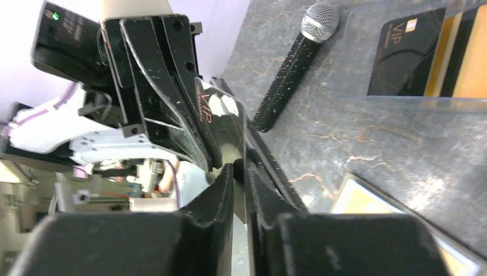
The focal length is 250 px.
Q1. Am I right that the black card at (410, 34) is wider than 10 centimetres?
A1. no

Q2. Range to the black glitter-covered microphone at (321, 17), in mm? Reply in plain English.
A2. The depth of the black glitter-covered microphone at (321, 17) is 336 millimetres.

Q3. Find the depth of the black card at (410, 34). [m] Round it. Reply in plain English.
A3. In camera coordinates, the black card at (410, 34) has a depth of 0.26 metres.

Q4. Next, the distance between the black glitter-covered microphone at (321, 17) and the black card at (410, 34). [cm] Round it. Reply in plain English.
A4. Between the black glitter-covered microphone at (321, 17) and the black card at (410, 34), the distance is 11 centimetres.

